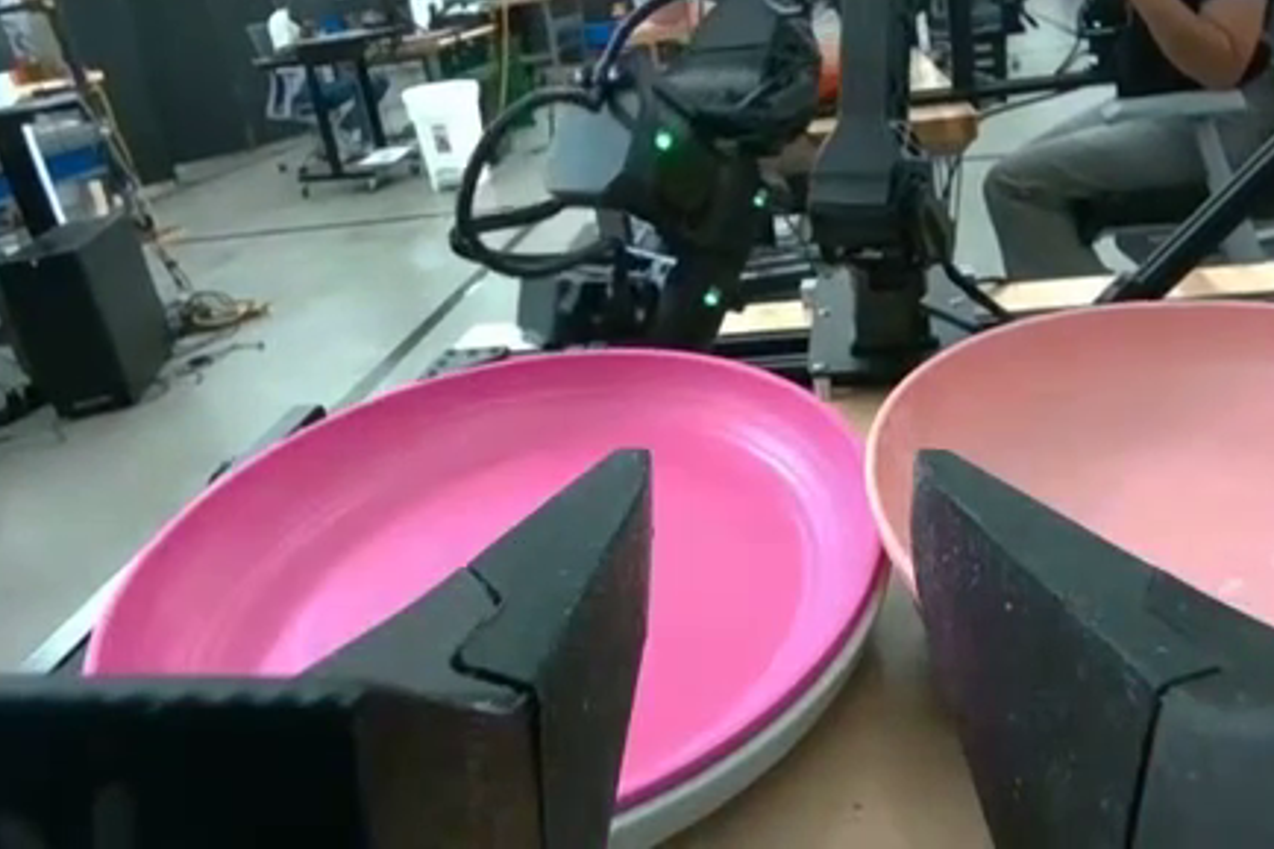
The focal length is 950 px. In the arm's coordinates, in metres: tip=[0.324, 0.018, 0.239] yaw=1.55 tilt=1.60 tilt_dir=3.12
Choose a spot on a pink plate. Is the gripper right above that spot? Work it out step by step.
Pink plate: pixel (353, 515)
Spot straight below the gripper: below the picture
Offset right in the picture ≈ -0.133 m
Offset up in the picture ≈ 0.162 m
Picture right, in the arm's axes = (cos(yaw), sin(yaw)) = (cos(1.55), sin(1.55)) = (0.021, 1.000)
Picture up, in the arm's axes = (-sin(yaw), cos(yaw)) = (-1.000, 0.021)
Move = offset right * picture right + offset up * picture up = -0.133 * (0.021, 1.000) + 0.162 * (-1.000, 0.021) = (-0.165, -0.130) m
Target = tip + move = (0.324, 0.018) + (-0.165, -0.130) = (0.159, -0.112) m
Distance to move = sqrt((-0.165)^2 + (-0.130)^2) = 0.210 m
Lined up (within 0.02 m)? 0.210 >= 0.02, so no
